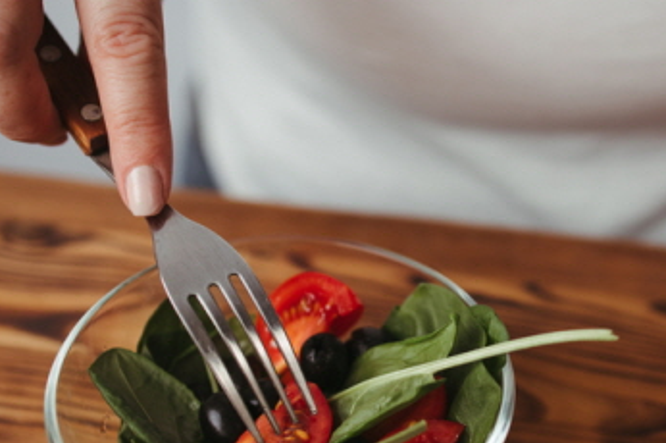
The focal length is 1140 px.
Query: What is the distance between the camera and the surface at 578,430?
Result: 40.1 centimetres from the camera.
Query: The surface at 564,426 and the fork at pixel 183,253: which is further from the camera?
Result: My answer is the surface at 564,426.
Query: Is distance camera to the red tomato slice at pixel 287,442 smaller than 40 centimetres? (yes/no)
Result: yes
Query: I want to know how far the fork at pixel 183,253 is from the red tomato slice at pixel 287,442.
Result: approx 6.6 centimetres
